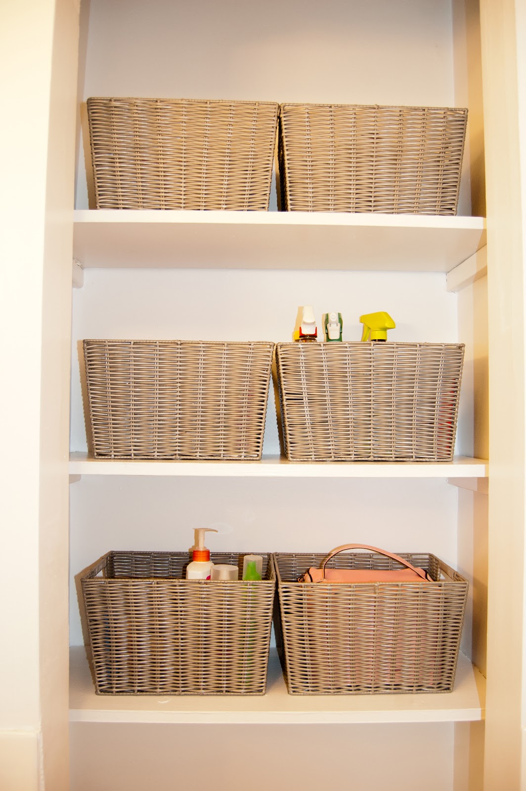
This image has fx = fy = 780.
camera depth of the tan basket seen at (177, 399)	1.5 m.
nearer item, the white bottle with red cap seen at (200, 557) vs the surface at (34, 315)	The surface at (34, 315).
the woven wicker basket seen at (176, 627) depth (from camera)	1.4 m.
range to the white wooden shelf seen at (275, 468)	1.4 m.
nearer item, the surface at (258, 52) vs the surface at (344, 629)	The surface at (344, 629).
